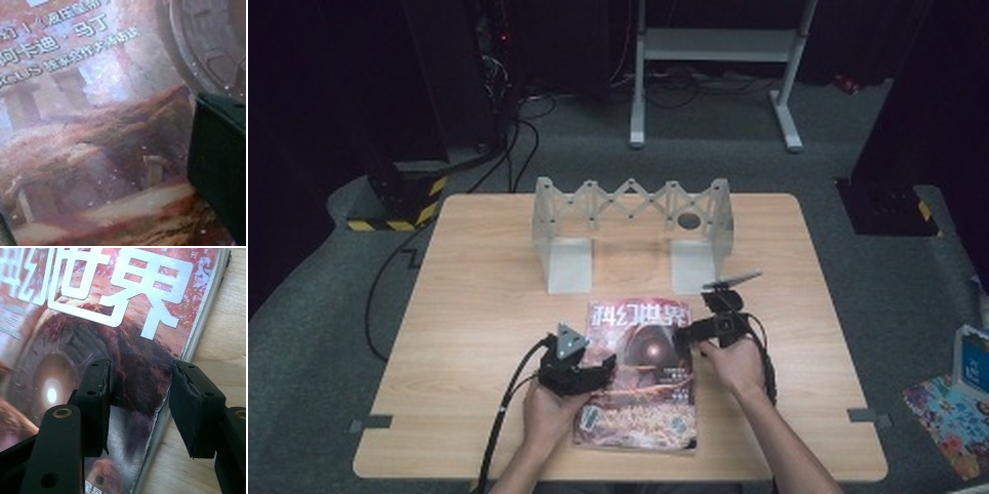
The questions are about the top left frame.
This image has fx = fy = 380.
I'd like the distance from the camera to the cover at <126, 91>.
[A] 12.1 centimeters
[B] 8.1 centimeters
[A]
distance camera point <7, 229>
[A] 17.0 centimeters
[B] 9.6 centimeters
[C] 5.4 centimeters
[B]
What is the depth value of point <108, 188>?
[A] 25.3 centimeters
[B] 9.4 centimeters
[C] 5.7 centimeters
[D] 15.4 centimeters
[B]
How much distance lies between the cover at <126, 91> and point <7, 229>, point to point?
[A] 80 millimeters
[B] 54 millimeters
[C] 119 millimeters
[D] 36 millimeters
[B]
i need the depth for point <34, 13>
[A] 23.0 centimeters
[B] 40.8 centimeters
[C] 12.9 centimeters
[C]
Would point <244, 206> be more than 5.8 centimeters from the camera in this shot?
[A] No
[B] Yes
[B]
